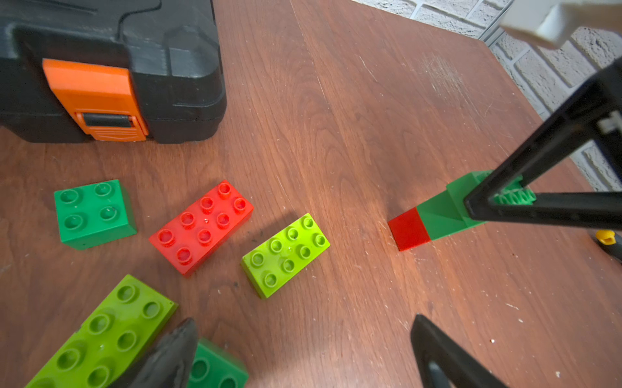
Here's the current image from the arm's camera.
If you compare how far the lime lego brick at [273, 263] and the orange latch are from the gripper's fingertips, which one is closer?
lime lego brick
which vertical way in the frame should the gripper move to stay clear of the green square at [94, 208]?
down
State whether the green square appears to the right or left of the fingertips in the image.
left
